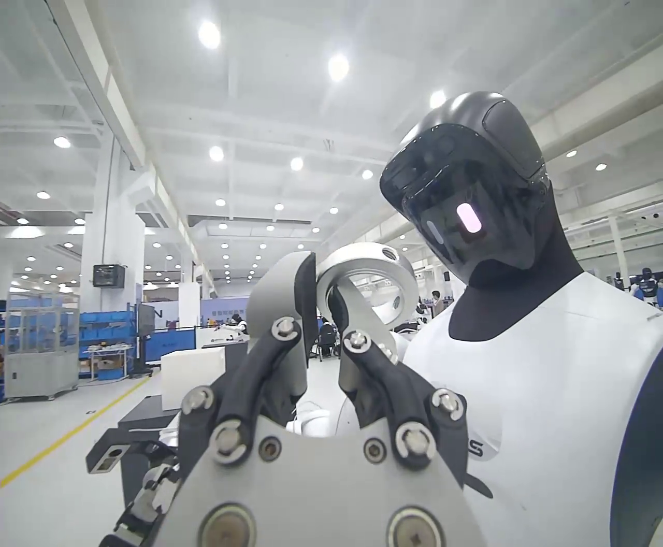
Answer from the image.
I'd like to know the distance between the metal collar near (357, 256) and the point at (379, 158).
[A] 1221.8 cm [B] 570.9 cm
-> [B] 570.9 cm
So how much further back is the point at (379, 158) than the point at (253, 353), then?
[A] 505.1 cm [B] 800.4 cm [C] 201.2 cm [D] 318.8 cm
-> [A] 505.1 cm
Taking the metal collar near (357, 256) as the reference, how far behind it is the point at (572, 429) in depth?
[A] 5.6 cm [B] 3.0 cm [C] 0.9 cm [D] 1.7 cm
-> [A] 5.6 cm
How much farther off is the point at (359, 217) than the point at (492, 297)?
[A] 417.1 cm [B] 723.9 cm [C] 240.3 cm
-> [B] 723.9 cm
